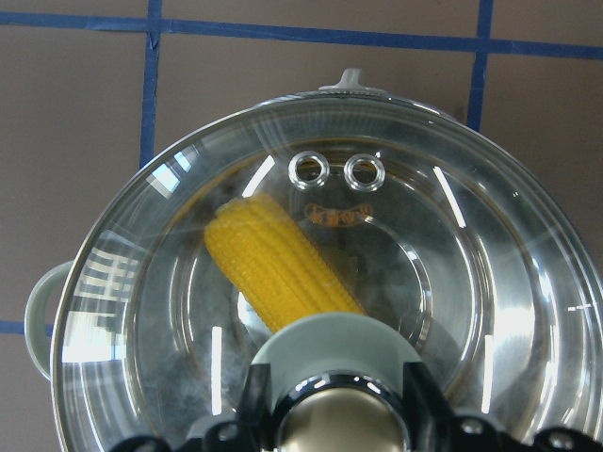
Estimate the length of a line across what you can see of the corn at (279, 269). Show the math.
Physical size ≈ 4.8 cm
Edges: (246, 297), (311, 244)
Size in the image = √((311 - 246)² + (297 - 244)²) = 84 px
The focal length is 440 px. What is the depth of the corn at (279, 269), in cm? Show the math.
Distance = focal length × physical size / size in the image = 440 × 4.8 / 84 = 25.1 cm
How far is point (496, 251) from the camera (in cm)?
23.2
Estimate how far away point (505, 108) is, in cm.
32.0
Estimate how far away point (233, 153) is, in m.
0.21
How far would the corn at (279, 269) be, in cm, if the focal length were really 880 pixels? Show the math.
Distance = focal length × physical size / size in the image = 880 × 4.8 / 84 = 50.3 cm
